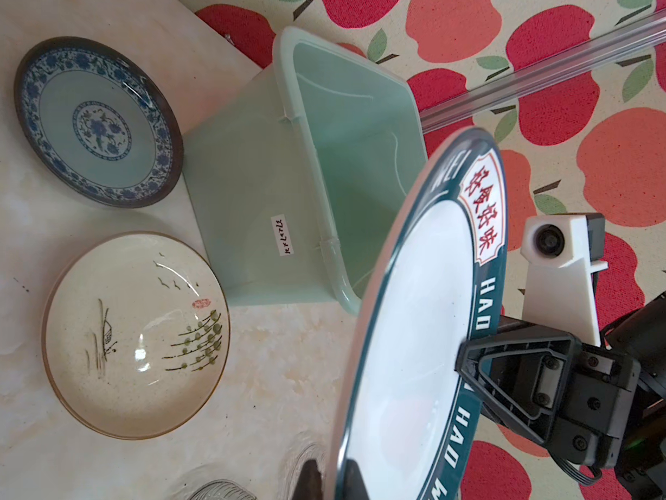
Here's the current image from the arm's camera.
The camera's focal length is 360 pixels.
**Question:** Without touching the camera, which way should the blue patterned plate located at (95, 115) be moved sideways so that it's centred horizontally in the frame?
A) right
B) left
**Answer:** A

**Question:** What horizontal direction, left or right, takes the lettered plate located at (409, 409) to the cream plate located at (135, 319) in this picture?
A) left
B) right
**Answer:** A

**Question:** Look at the cream plate located at (135, 319): is the bin located at (305, 163) to its left or its right in the photo?
A) right
B) left
**Answer:** A

**Question:** Tell me: is the lettered plate located at (409, 409) closer to or farther from the camera than the cream plate located at (135, 319)?
A) farther
B) closer
**Answer:** B

**Question:** The lettered plate located at (409, 409) stays put while the bin located at (305, 163) is moved to it. Is that move closer to the camera or farther from the camera?
A) closer
B) farther
**Answer:** A

